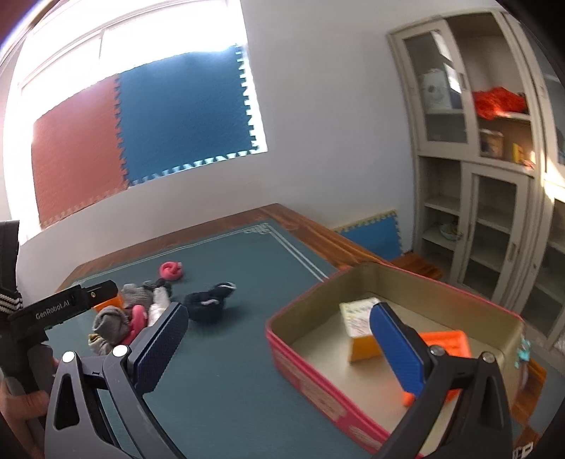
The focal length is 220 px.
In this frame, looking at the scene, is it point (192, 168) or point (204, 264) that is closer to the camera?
point (204, 264)

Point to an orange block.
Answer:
(447,344)

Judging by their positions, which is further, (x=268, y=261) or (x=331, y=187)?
(x=331, y=187)

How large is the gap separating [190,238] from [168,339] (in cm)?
63.7

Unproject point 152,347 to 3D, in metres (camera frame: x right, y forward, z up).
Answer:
(-0.051, 0.069, -0.043)

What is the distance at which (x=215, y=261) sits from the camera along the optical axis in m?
0.488

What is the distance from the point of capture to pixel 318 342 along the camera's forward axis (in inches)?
9.18

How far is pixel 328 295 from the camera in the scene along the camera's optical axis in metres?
0.254

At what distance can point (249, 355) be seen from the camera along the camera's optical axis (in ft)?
0.769

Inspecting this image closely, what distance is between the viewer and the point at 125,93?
563mm

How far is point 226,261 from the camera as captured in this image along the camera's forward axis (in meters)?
0.478

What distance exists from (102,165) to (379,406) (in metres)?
1.053

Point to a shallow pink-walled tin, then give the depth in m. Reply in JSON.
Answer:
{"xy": [318, 381], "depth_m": 0.138}

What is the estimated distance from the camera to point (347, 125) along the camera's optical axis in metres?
0.897

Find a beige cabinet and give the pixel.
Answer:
[477, 177]

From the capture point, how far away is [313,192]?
951mm

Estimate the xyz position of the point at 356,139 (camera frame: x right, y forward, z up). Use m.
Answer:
(0.388, 0.938, 0.498)

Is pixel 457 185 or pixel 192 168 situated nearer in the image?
pixel 192 168

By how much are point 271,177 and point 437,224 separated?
1.324 m

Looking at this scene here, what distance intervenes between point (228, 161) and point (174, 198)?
0.833ft
